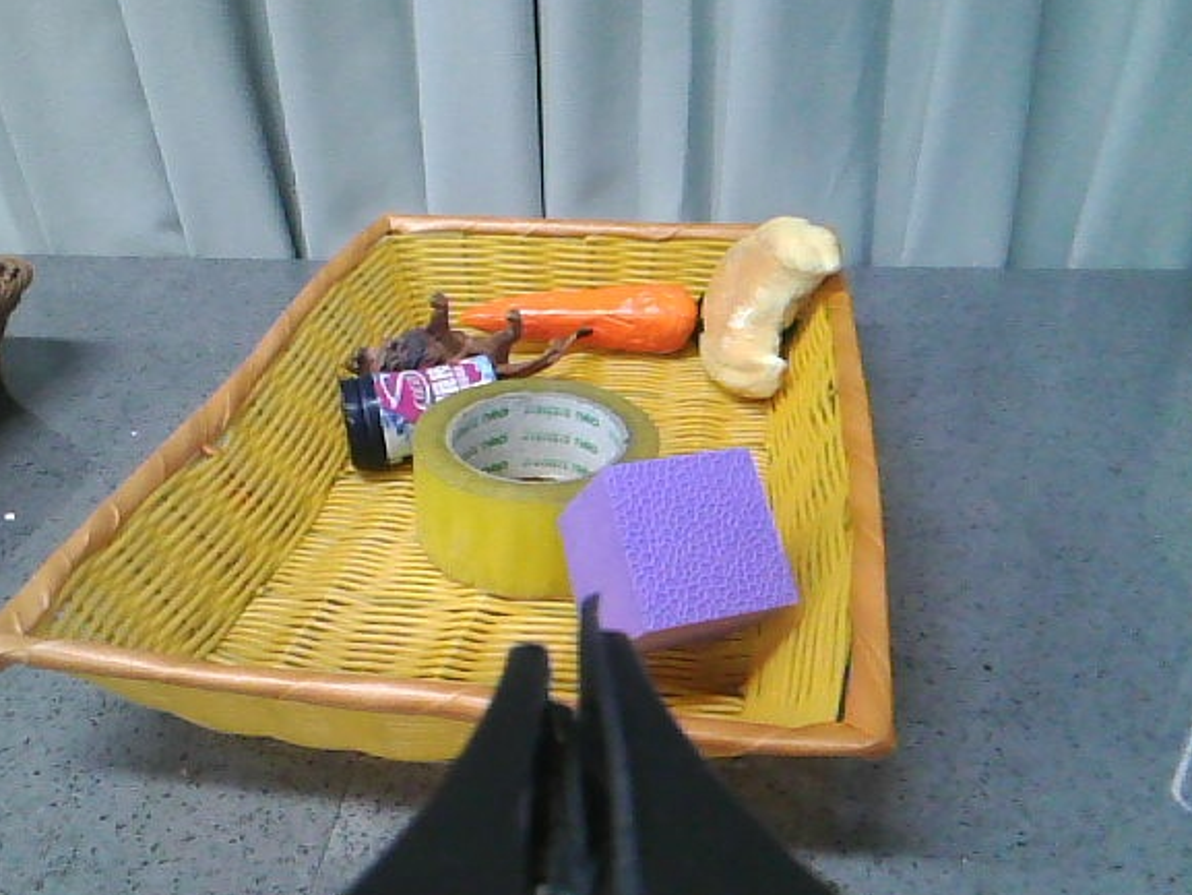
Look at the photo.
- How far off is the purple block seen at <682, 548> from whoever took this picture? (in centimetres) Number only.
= 35.4
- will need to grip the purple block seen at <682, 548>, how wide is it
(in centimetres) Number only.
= 8.2
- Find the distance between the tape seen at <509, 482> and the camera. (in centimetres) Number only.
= 41.9
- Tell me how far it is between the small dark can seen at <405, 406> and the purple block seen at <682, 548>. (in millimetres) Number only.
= 195
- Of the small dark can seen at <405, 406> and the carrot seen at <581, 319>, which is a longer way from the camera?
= carrot
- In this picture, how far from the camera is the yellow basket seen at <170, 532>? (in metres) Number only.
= 0.414
